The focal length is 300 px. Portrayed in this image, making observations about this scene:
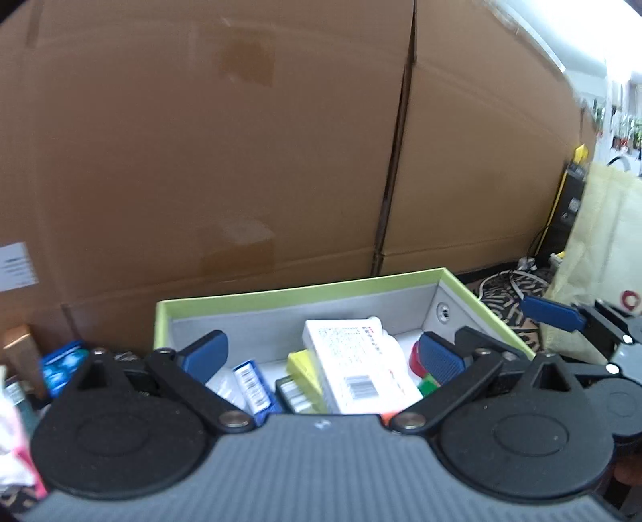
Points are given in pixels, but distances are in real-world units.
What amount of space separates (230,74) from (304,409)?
0.259 metres

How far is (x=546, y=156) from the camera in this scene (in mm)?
447

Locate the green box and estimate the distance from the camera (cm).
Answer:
(301, 293), 25.4 cm

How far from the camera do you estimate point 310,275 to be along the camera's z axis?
0.315m

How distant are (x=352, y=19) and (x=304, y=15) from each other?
4.6 cm

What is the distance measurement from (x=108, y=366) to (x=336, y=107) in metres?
0.248

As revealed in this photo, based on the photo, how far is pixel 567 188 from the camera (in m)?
0.500

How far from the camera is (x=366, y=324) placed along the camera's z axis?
0.886 ft

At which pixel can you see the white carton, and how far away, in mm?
[357,361], 221 mm

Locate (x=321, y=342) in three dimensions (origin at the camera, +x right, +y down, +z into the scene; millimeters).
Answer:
(-2, 64, 232)

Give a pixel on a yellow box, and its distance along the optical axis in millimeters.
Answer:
(301, 374), 227 millimeters

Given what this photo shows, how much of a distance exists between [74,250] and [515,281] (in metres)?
0.651

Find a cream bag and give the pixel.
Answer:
[602, 257]

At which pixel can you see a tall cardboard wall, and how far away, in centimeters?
(241, 161), 22.2 centimeters

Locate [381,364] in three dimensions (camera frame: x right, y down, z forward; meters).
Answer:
(0.046, 0.082, 0.225)

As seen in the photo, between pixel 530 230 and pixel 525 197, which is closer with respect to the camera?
pixel 525 197

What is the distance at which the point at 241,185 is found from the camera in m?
0.233

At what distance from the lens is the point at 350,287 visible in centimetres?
26.9

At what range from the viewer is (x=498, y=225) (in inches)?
17.89

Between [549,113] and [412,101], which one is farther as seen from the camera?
[549,113]

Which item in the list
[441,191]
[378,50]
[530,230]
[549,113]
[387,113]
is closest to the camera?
[378,50]

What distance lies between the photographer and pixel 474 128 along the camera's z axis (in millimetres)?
322
